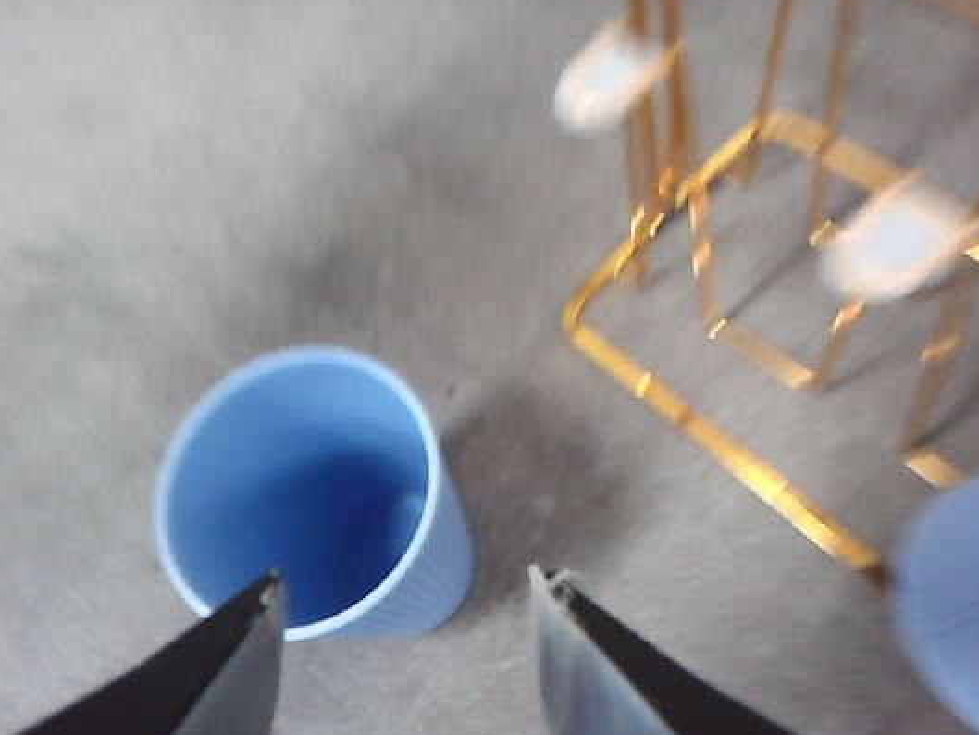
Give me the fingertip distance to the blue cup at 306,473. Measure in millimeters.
167 millimeters

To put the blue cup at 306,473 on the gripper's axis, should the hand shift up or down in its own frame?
down

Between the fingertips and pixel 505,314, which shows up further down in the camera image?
the fingertips

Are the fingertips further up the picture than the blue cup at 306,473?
no

